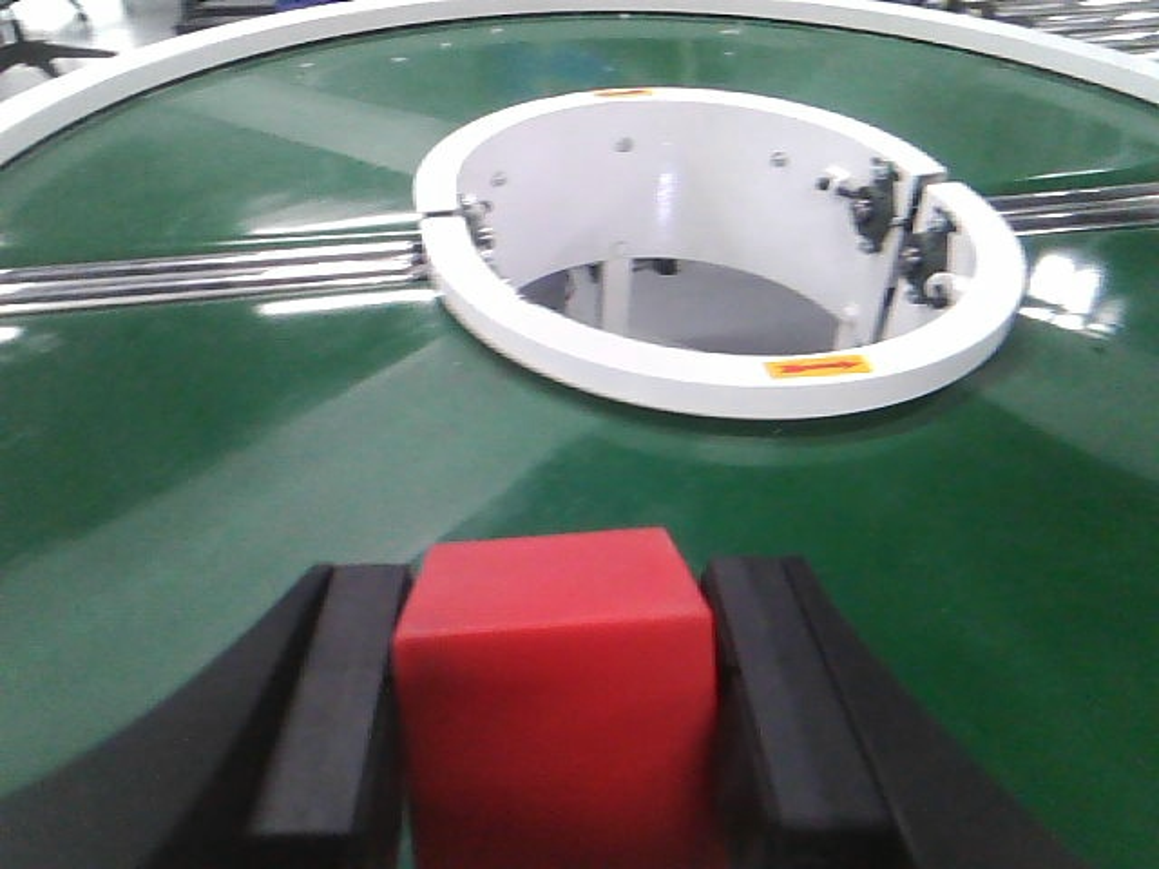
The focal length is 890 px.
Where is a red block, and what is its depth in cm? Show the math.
Location: (553, 726)
Endpoints: (399, 703), (718, 697)
Apparent span = sqrt((718 - 399)^2 + (703 - 697)^2) = 319 px
True span ≈ 3.6 cm
Distance = focal length * true span / apparent span = 890 * 3.6 / 319 = 10.0 cm
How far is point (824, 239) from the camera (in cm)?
112.0
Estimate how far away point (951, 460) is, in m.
0.663
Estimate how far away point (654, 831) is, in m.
0.109
